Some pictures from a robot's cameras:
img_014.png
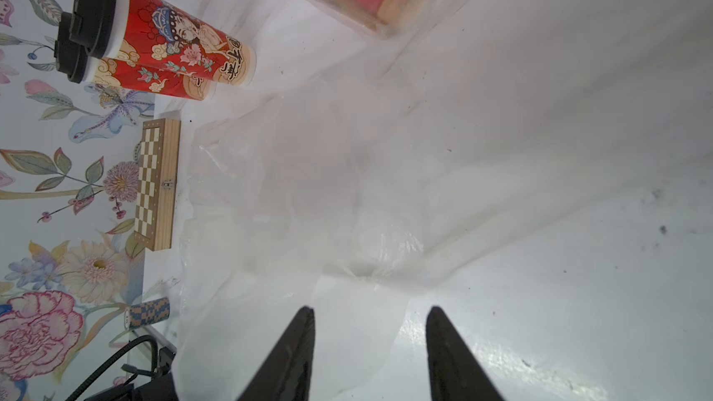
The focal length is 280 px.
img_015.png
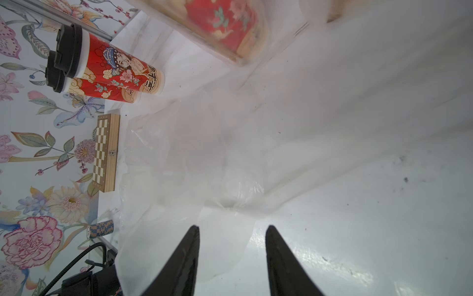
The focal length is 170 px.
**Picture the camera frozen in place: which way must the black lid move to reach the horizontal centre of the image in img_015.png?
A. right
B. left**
A

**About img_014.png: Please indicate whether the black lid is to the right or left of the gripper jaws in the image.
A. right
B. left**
B

